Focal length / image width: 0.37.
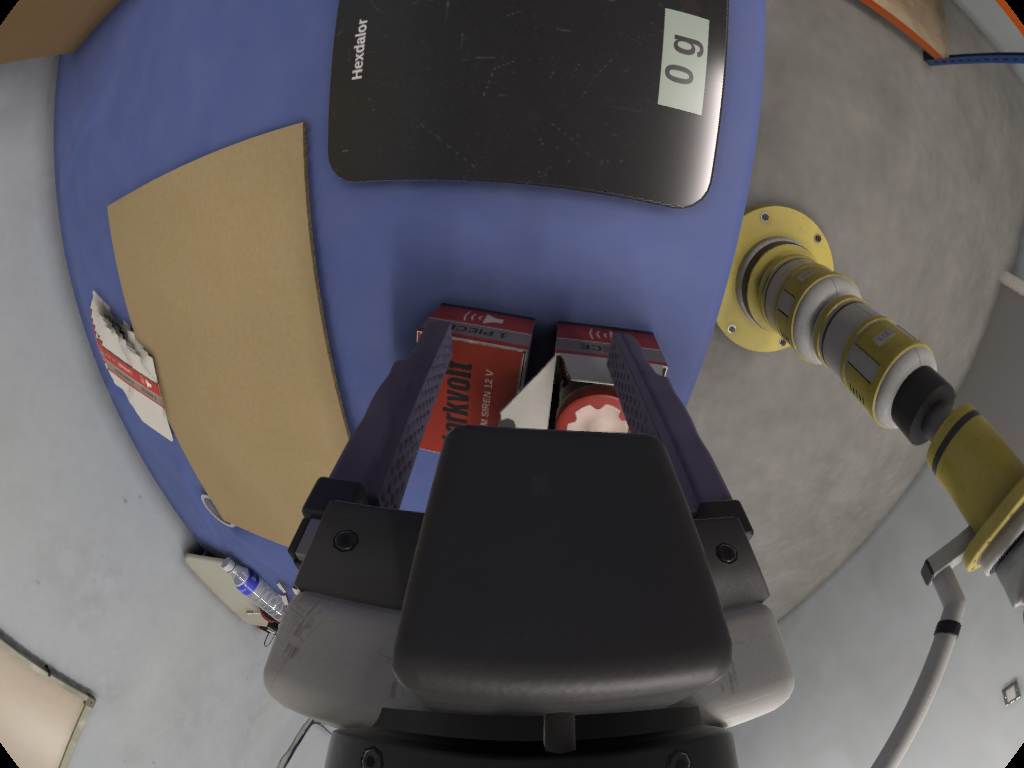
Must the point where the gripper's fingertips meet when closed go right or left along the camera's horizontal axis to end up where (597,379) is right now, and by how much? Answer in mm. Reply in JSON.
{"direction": "right", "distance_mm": 32}

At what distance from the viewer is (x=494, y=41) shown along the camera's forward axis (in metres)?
0.136

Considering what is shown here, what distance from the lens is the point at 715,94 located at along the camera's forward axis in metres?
0.133

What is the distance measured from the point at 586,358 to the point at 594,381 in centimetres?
2.3

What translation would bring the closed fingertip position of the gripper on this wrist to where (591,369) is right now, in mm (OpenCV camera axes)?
(31, 11, 16)

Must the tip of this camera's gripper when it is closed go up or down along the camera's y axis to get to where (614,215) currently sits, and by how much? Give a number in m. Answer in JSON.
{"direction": "up", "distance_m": 0.078}

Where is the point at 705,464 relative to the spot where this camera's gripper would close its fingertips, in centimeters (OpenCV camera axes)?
(4.3, 4.0, -7.7)

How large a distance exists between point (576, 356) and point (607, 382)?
0.027 metres

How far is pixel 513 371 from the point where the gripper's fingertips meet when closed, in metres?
0.040

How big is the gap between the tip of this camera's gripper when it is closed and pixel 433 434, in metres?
0.105

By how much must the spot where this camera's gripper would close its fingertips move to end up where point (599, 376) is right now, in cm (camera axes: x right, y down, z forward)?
(3.4, 1.5, 1.1)

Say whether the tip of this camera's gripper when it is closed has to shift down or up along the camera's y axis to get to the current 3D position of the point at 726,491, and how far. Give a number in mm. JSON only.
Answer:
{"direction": "down", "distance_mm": 45}

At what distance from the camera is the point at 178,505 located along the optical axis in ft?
1.785

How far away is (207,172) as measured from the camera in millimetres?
196

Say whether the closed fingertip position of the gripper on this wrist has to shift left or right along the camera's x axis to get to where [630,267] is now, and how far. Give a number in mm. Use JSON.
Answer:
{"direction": "right", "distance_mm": 62}

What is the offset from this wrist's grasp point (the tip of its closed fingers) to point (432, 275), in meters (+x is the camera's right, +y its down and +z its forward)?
(-0.059, -0.051, 0.063)

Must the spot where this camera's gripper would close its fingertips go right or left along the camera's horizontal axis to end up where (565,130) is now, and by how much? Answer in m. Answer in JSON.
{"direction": "right", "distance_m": 0.018}

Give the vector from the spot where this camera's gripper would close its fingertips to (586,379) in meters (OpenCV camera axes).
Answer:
(0.027, 0.016, 0.008)

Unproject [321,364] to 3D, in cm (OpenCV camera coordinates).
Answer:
(-15.0, -1.5, 27.0)

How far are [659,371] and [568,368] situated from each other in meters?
0.049
